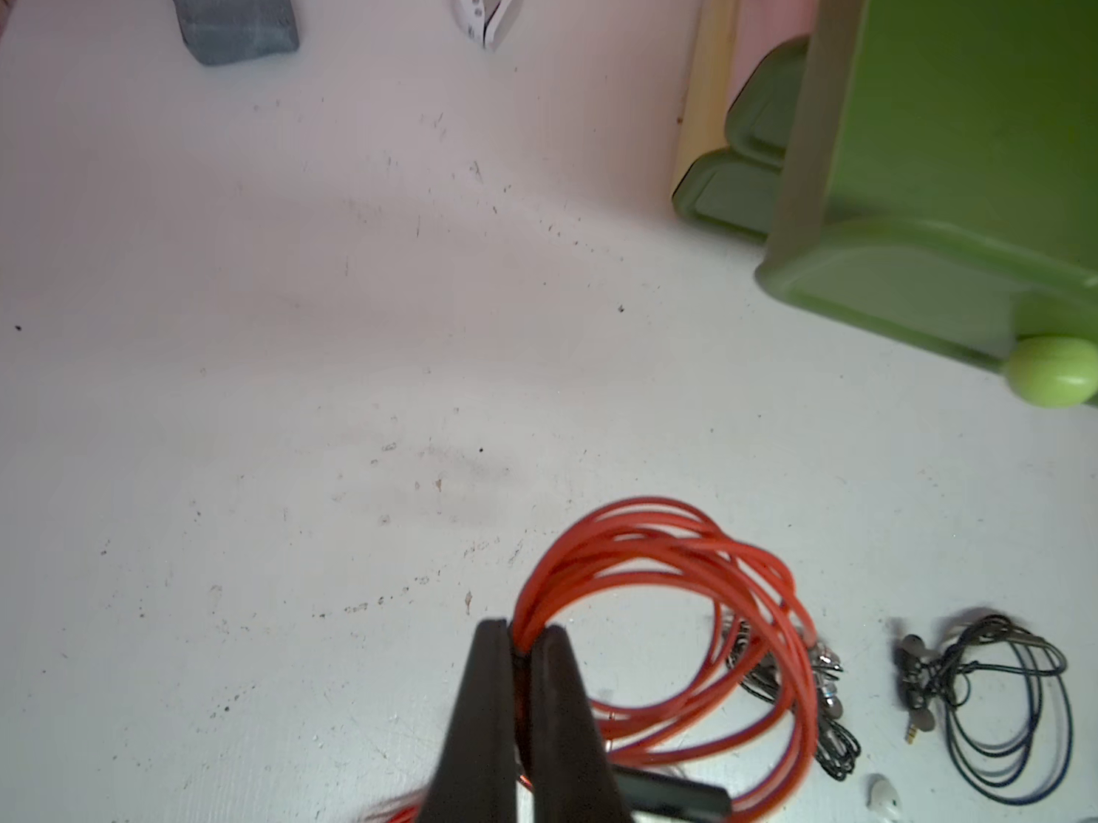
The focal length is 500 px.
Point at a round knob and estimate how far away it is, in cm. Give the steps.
Pixel: (1056, 369)
Endpoints: (1054, 336), (1054, 407)
Size in the image = 407 − 336 = 71 px
True size ≈ 2.2 cm
Distance from the camera = focal length × true size ÷ size in the image = 500 × 2.2 ÷ 71 = 15.5 cm
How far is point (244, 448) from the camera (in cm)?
27.8
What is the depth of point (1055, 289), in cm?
13.4
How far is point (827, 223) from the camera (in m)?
0.150
